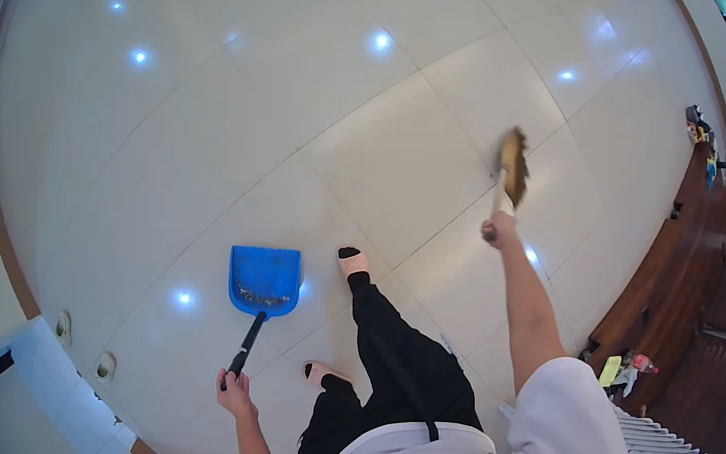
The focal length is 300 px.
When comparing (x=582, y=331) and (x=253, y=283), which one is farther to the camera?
(x=582, y=331)

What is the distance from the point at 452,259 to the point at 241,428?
1.030 m

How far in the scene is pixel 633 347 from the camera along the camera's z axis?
1212mm

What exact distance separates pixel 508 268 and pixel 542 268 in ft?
3.528

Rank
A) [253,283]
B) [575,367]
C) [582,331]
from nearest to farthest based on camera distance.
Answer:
1. [575,367]
2. [253,283]
3. [582,331]

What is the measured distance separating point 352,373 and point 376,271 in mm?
453

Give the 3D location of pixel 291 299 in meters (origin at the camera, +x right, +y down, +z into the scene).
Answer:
(-0.268, 0.266, 1.058)

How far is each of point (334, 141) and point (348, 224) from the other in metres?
0.331

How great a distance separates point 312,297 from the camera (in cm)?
116.3

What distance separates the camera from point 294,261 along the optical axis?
1.067m

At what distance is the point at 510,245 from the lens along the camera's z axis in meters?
0.495

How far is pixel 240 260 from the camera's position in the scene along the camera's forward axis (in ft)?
3.463

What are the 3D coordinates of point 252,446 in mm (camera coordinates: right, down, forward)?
(-200, 371, 380)

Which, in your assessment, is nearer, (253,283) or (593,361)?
(253,283)

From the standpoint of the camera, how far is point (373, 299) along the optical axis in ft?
3.054

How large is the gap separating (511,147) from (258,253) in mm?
1139

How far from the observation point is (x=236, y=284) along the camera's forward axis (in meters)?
1.048

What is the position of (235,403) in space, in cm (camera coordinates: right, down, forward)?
(-25.0, 33.1, 45.6)

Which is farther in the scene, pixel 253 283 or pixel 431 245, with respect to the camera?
pixel 431 245

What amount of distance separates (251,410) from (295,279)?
61.6cm

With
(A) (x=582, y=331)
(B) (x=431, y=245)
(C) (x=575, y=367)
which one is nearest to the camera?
(C) (x=575, y=367)

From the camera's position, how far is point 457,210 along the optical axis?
1177 millimetres

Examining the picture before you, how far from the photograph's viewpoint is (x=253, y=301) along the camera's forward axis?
3.497 feet
